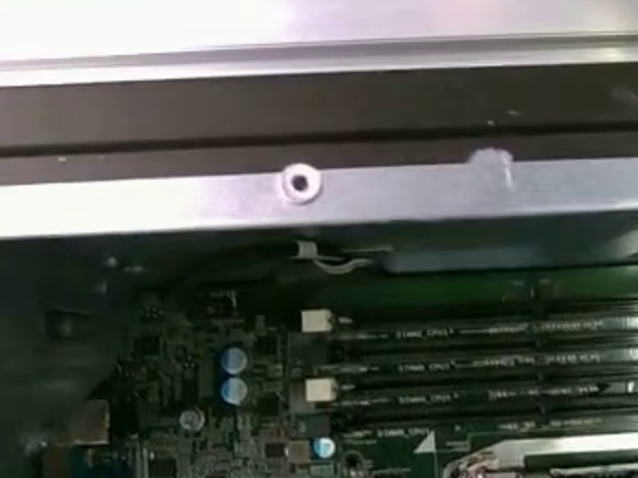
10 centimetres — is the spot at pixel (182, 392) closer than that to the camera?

No.

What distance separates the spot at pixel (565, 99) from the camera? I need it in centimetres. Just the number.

8.5

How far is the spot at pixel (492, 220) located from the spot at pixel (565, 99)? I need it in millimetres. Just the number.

17

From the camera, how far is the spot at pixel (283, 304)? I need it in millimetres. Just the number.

234

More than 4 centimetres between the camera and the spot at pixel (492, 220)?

Yes.

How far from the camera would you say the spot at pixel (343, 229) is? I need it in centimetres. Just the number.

9.4

